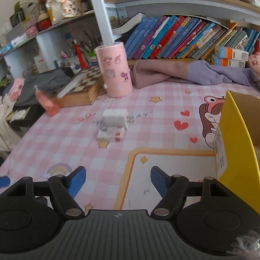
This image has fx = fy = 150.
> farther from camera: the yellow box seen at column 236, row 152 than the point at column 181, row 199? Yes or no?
Yes.
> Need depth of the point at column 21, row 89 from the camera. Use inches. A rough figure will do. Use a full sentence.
The point at column 21, row 89 sits 23 in from the camera.
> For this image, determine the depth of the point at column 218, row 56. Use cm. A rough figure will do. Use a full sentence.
The distance between the lens and the point at column 218, row 56 is 44 cm.
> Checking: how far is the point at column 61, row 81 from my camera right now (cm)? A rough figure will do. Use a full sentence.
From the viewpoint of this photo, the point at column 61, row 81 is 53 cm away.
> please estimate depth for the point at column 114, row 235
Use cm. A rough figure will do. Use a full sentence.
Measured from the camera, the point at column 114, row 235 is 4 cm away.
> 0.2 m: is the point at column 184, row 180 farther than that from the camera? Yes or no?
No.
